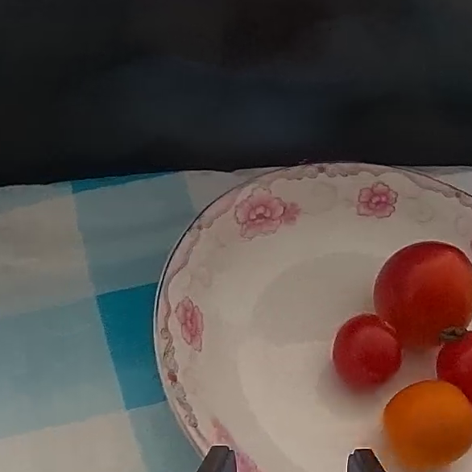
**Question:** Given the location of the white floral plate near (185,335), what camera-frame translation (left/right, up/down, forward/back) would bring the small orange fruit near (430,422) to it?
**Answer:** 9 cm left / 3 cm up / 1 cm forward

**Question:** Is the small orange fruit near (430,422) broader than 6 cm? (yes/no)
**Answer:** no

